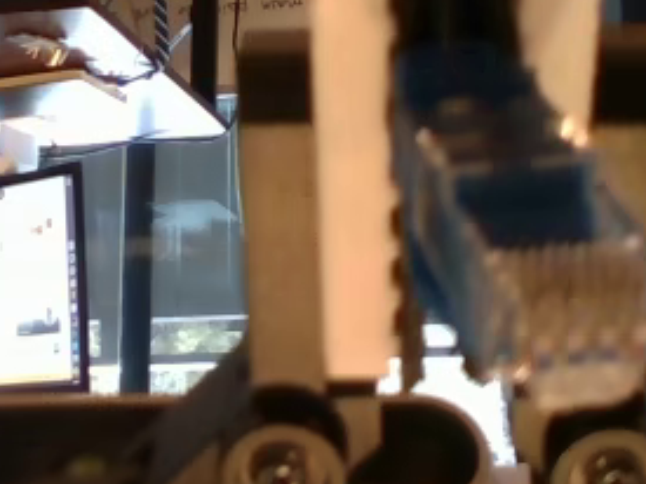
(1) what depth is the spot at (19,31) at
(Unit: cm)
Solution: It's about 161.8 cm away.
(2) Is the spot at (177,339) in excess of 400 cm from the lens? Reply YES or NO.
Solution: NO
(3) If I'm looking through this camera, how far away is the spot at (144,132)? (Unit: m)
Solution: Estimated at 1.986 m.
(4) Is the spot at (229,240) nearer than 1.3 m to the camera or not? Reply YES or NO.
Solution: NO
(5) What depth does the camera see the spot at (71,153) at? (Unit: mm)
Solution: Estimated at 2137 mm.
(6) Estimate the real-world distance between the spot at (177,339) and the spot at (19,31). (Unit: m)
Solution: That's roughly 0.963 m.
